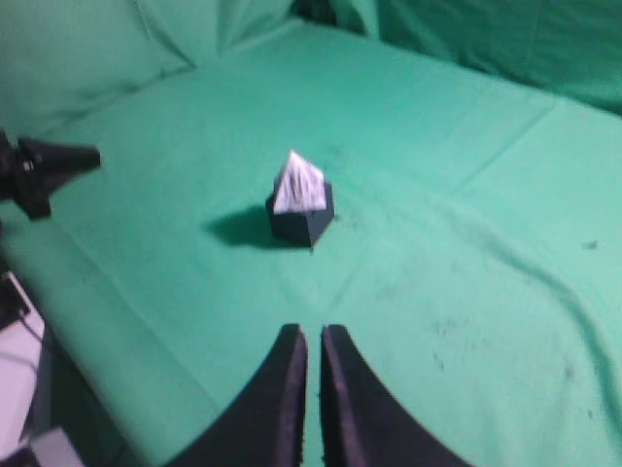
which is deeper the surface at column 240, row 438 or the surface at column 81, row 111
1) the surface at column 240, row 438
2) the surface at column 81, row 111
2

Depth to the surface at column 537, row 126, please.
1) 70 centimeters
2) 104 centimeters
1

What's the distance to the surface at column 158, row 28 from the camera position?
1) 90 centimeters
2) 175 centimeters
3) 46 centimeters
1

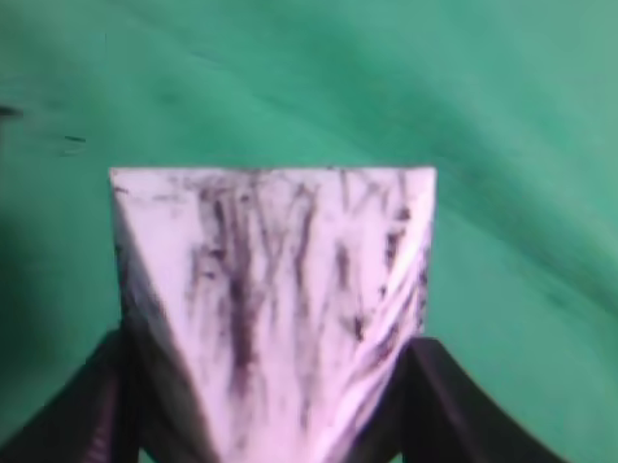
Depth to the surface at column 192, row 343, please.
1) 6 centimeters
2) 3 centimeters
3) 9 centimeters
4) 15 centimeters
3

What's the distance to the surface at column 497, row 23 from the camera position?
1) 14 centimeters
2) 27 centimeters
2

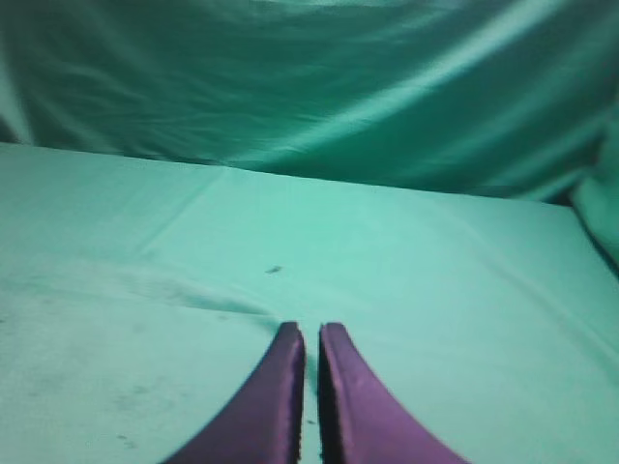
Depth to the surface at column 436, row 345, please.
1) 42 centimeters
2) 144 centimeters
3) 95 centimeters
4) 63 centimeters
1

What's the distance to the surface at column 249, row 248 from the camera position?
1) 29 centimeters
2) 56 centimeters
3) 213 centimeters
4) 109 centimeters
2

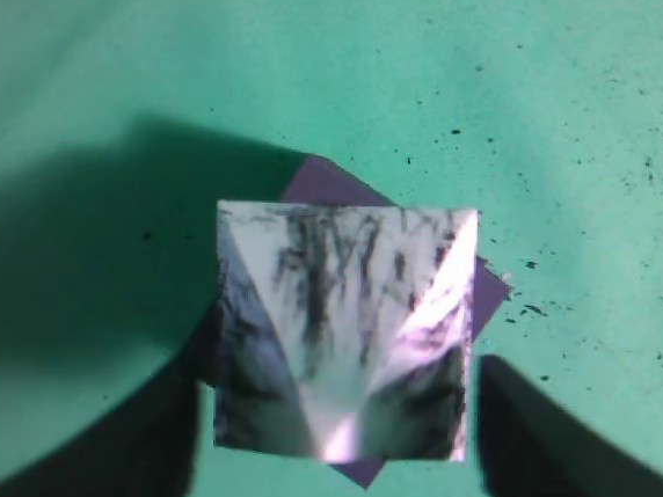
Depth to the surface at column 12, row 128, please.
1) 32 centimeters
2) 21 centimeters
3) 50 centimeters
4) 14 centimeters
2

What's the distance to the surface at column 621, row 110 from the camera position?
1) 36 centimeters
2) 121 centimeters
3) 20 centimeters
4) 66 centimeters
3

